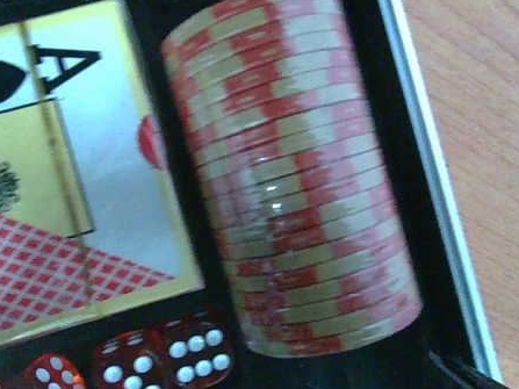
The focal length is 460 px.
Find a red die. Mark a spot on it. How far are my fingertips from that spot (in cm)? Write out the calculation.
Where the fingertips would meet: pixel (204, 379), depth ≈ 9.5 cm
Red die: pixel (130, 373), depth ≈ 10.2 cm
Ahead = object depth − fingertip depth = 10.2 − 9.5 = 0.7 cm
Right of the fingertips ≈ -1.7 cm
Down from the fingertips ≈ 0.1 cm
Total distance = √(ahead² + right² + down²) = √(0.7² + (-1.7)² + 0.1²) = 1.8 cm
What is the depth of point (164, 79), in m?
0.099
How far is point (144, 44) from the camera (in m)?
0.098
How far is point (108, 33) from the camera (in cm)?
9.5
